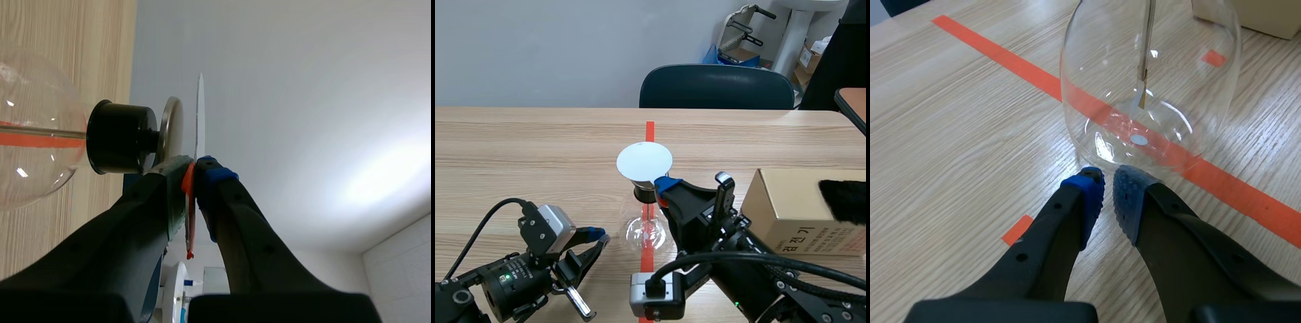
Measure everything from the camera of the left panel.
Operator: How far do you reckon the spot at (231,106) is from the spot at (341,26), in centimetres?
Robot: around 52.5 cm
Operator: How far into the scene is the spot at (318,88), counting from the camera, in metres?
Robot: around 1.114 m
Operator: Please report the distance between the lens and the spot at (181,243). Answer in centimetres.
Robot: around 260.5 cm
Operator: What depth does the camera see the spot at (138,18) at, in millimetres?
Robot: around 880 mm
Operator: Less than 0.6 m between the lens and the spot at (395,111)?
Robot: no
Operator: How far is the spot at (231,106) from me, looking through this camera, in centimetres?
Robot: around 120.7 cm
